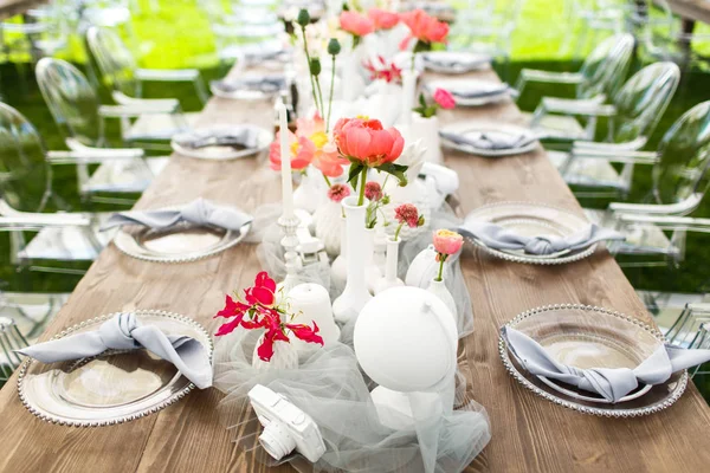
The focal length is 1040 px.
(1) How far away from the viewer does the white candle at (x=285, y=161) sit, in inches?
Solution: about 73.5 in
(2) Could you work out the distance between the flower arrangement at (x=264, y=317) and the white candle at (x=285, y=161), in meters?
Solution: about 0.292 m
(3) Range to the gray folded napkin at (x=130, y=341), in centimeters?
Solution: about 192.4 cm
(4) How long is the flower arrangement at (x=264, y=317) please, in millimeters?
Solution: about 182 mm
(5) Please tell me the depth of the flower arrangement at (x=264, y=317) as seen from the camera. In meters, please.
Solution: about 1.769 m
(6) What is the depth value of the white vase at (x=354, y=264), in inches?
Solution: about 76.1 in
